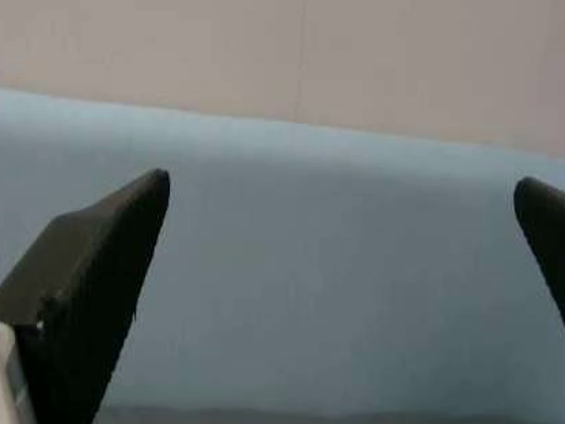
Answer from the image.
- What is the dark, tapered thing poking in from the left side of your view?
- It looks like one of my gripper's fingers.
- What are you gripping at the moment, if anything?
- Nothing, as far as I can see
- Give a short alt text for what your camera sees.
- Open gripper facing a smooth, pale blue surface
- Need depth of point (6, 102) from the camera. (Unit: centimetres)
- ~72.1 centimetres
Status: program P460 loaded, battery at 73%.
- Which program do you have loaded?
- P460
